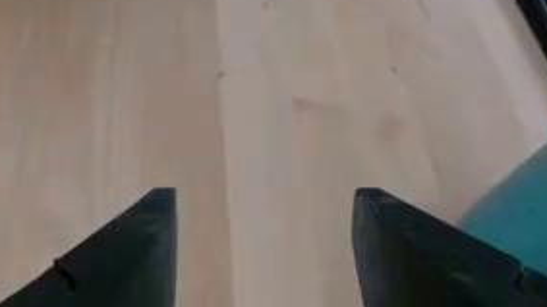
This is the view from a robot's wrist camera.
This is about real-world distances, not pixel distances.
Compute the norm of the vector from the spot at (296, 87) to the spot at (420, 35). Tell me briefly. They're about 146 mm apart.
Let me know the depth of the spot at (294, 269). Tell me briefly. Roughly 315 mm from the viewpoint.
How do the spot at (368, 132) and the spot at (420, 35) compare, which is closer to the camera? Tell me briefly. the spot at (368, 132)
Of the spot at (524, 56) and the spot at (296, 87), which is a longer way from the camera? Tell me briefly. The spot at (524, 56) is farther.
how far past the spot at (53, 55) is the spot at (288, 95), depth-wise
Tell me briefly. 60 mm behind.
